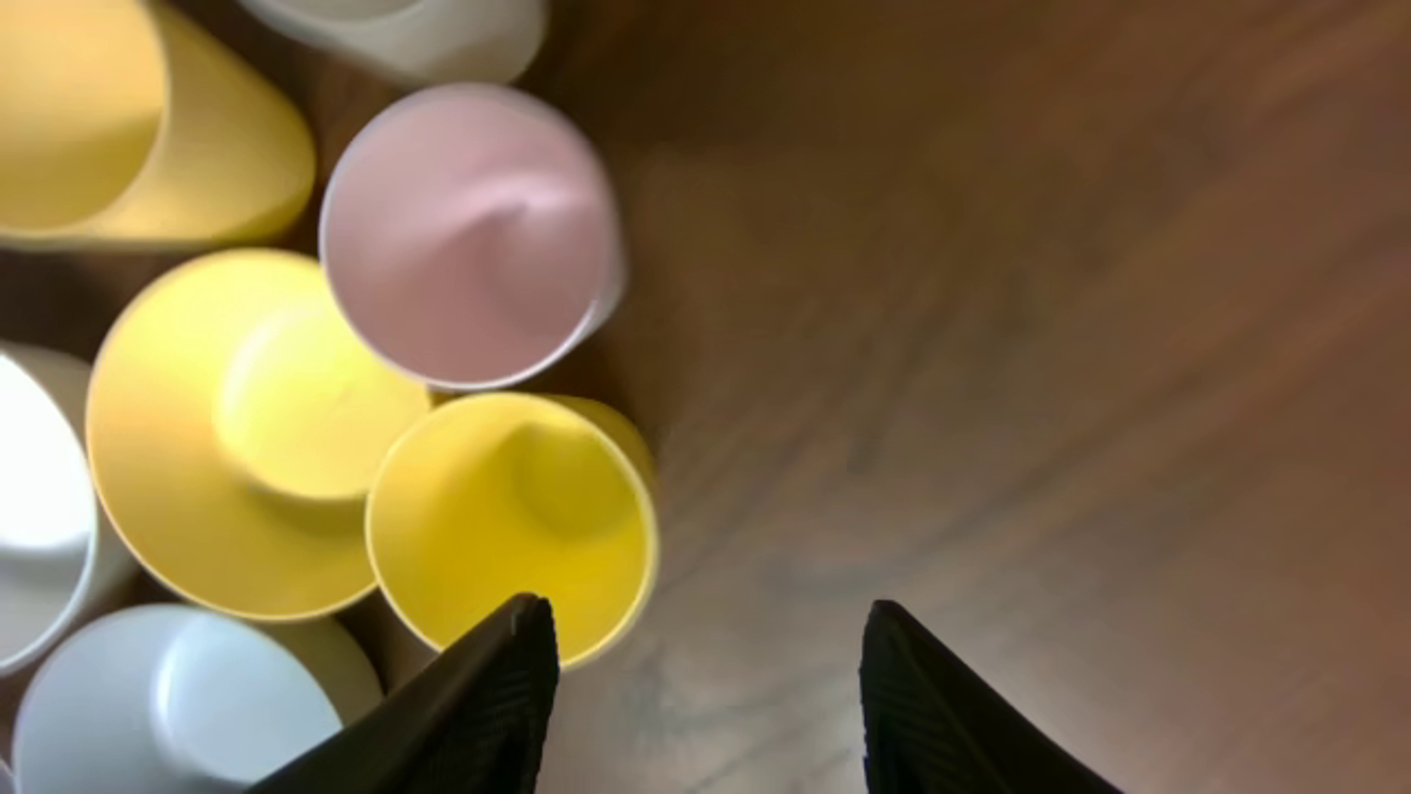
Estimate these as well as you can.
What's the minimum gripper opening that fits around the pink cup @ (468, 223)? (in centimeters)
About 7.7 cm.
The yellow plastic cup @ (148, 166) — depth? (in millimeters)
About 185 mm.
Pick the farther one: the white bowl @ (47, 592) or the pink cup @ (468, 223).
The white bowl.
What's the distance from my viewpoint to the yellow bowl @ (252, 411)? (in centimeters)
About 27.5 cm.
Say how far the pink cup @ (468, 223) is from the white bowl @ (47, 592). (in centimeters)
About 22.8 cm.
